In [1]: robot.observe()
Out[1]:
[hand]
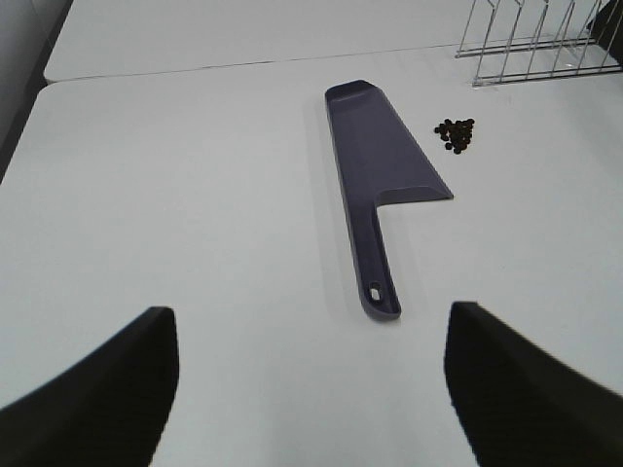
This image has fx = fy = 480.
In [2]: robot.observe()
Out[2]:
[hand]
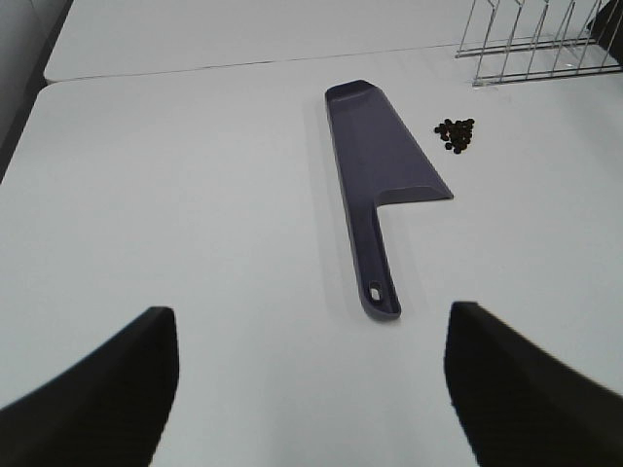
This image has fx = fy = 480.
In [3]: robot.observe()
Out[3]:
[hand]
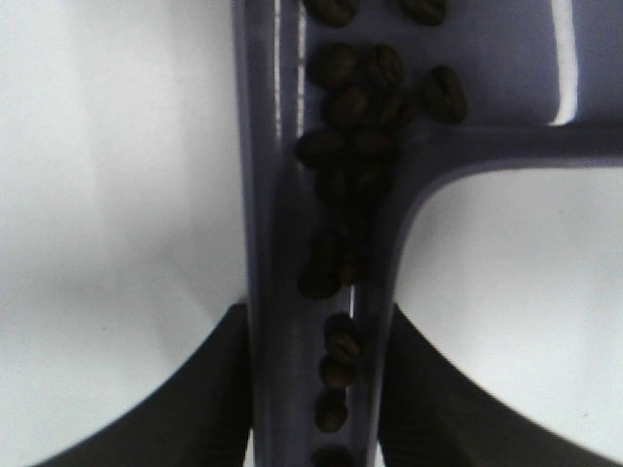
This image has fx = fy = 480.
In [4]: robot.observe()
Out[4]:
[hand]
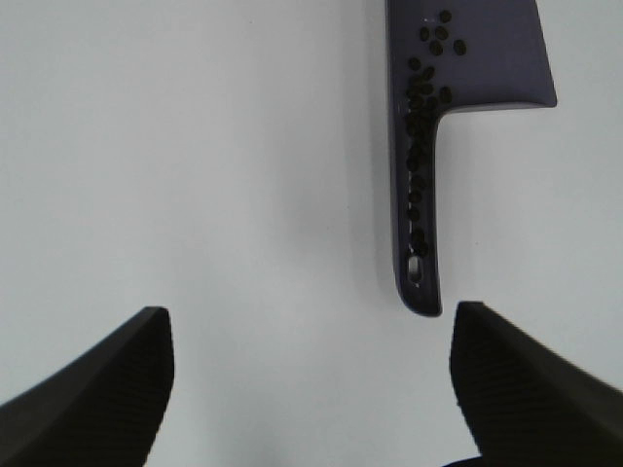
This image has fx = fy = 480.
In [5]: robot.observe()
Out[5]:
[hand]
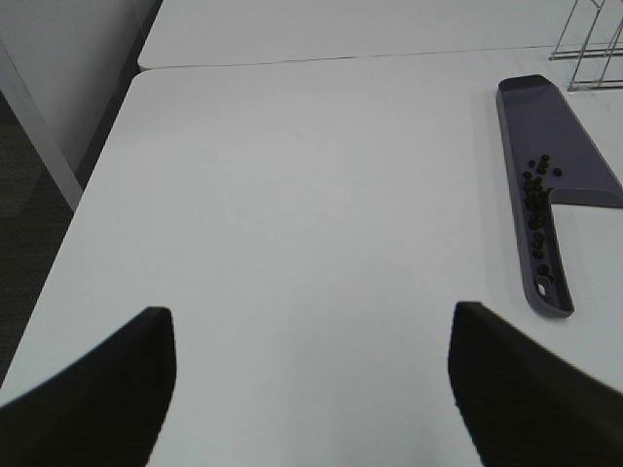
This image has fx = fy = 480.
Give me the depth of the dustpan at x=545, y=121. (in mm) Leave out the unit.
561
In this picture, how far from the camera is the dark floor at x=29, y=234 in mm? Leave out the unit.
1645
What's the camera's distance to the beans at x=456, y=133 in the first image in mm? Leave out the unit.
566
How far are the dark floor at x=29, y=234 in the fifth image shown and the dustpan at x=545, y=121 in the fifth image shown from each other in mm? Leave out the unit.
1644
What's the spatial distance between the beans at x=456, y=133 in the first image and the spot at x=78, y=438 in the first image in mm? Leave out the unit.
550
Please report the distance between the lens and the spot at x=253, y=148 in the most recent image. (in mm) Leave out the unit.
562
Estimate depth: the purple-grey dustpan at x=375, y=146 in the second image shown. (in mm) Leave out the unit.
551
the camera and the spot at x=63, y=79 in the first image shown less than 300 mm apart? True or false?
False
